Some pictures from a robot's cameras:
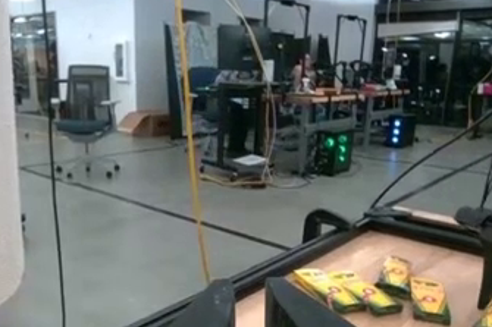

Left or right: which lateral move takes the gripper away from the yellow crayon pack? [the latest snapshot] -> Left
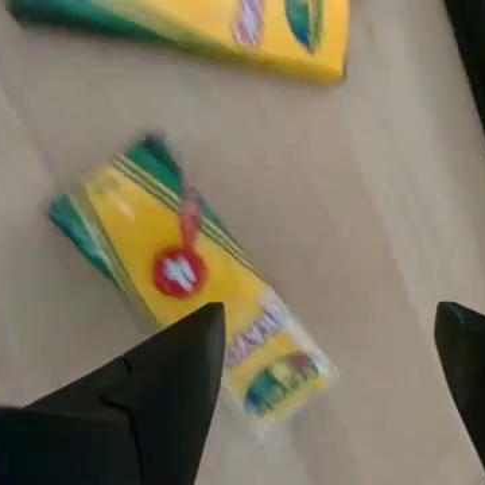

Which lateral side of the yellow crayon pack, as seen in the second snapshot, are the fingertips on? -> Right
